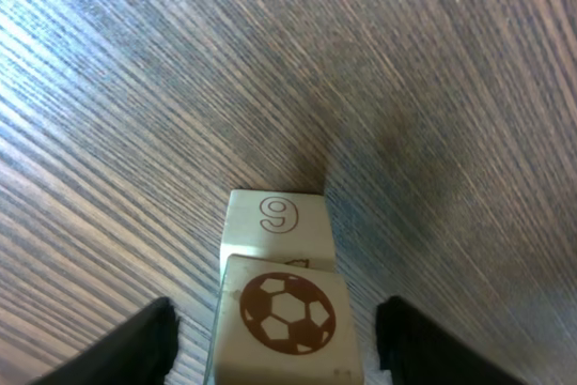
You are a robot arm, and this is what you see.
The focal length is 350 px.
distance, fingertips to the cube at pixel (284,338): 2.9 cm.
